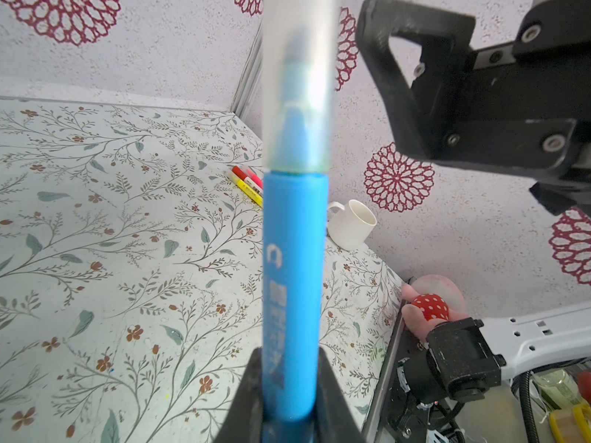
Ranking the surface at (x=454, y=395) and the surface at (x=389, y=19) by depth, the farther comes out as the surface at (x=454, y=395).
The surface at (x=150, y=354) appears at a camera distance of 0.271 meters.
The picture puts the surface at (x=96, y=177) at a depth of 0.379 meters.
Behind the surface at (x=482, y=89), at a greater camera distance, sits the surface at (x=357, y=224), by 0.429 meters.
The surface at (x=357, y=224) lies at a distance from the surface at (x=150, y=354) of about 0.434 meters.
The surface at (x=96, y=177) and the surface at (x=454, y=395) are 0.602 meters apart.
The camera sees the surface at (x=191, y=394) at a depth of 0.267 meters.
